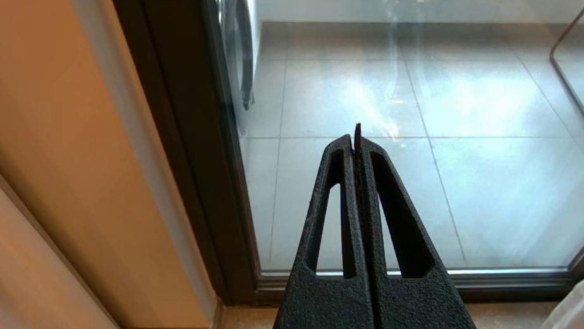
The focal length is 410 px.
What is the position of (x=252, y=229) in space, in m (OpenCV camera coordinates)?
(-0.093, 0.157, 0.995)

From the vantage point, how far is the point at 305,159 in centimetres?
89.0

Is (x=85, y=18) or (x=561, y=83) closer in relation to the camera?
(x=85, y=18)

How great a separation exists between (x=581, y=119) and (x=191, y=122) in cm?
72.2

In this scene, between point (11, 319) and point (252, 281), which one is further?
point (252, 281)

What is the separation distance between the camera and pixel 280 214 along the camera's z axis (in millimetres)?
1004

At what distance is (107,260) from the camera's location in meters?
0.806

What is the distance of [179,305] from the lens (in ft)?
3.098

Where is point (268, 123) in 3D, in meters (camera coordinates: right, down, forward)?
(-0.044, -0.080, 0.818)

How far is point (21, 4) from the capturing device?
1.463 feet

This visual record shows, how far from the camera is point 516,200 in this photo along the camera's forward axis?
0.931 metres

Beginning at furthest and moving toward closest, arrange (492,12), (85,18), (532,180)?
(532,180), (492,12), (85,18)

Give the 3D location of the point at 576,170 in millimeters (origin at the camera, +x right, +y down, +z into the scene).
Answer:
(615, 13, 847)

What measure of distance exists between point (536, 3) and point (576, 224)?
2.101 feet

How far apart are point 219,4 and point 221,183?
334mm

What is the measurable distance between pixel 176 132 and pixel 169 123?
23 mm

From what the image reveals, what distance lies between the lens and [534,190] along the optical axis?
35.52 inches

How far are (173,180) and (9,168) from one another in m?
0.243

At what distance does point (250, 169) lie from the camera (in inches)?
35.47

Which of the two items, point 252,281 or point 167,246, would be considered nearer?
point 167,246

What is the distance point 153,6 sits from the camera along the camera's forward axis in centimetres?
53.8

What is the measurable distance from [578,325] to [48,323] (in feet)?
3.452

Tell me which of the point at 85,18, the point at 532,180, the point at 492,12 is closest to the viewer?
the point at 85,18
